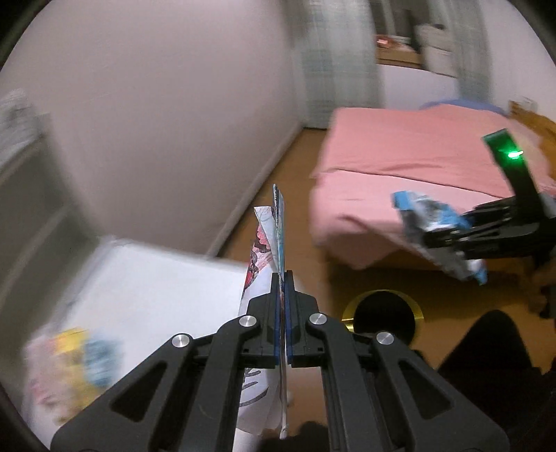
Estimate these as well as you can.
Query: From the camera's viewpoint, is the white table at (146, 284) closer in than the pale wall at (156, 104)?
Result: yes
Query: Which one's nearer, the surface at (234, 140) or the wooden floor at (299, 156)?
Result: the surface at (234, 140)
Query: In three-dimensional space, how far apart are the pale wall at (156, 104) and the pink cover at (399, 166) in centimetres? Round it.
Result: about 108 cm
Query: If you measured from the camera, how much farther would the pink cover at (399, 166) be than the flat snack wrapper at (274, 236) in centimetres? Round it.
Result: about 74 cm
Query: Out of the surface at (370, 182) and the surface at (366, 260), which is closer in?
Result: the surface at (366, 260)
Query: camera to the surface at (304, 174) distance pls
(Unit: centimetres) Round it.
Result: about 179 cm
